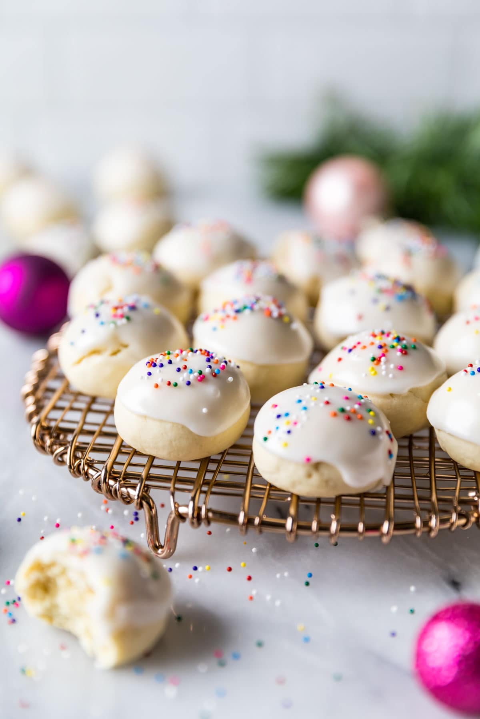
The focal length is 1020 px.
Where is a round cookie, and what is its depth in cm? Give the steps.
Location: (97, 592)
Edge pixels: (27, 553), (163, 630)
Size in pixels = √((163 − 27)² + (630 − 553)²) = 156 px
Actual size ≈ 4.3 cm
Distance = focal length × actual size ÷ size in pixels = 1020 × 4.3 ÷ 156 = 28.1 cm
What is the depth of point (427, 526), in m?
0.294
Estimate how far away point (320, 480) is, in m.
0.300
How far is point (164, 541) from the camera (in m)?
0.315
